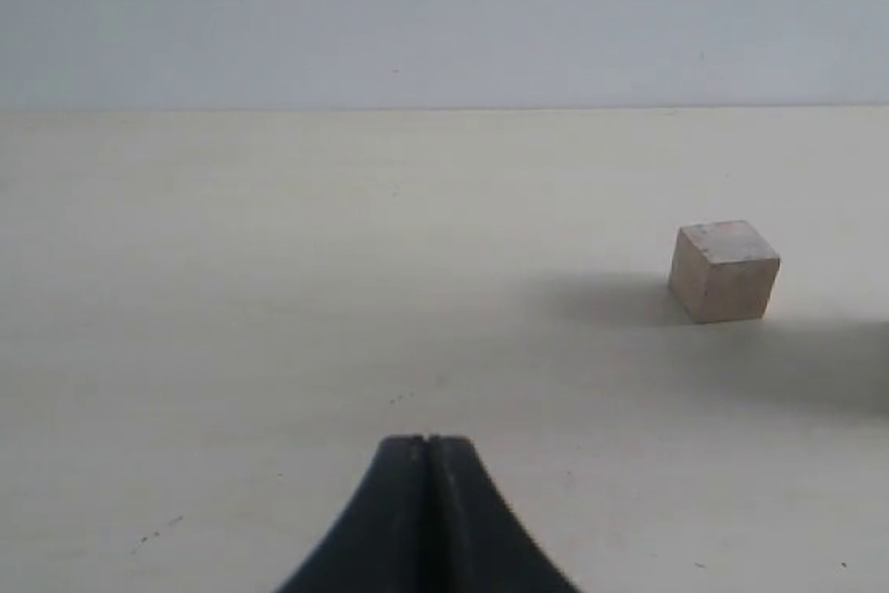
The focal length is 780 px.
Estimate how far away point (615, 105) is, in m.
0.669
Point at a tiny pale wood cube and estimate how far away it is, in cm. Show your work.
Location: (724, 270)
Edges: (671, 271), (778, 271)
Size in the image = 778 - 671 = 107 px
Physical size ≈ 5.6 cm
Depth = focal length × physical size / size in the image = 780 × 5.6 / 107 = 40.8 cm
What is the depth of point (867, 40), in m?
0.636
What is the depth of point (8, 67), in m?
0.646
